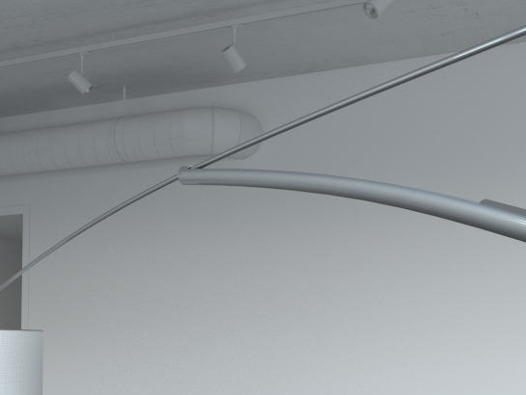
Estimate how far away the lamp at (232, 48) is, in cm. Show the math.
Opposite edges: (231, 27), (242, 70)
Real span ≈ 23.8 cm
Span in pixels = √((242 - 231)² + (70 - 27)²) = 44 px
Focal length ≈ 850 px
Distance from the camera = focal length · real span / span in pixels = 850 · 23.8 / 44 = 459.8 cm
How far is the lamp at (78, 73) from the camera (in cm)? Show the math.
Opposite edges: (79, 53), (89, 91)
Real span ≈ 23.2 cm
Span in pixels = √((89 - 79)² + (91 - 53)²) = 39 px
Distance from the camera = focal length · real span / span in pixels = 850 · 23.2 / 39 = 505.6 cm
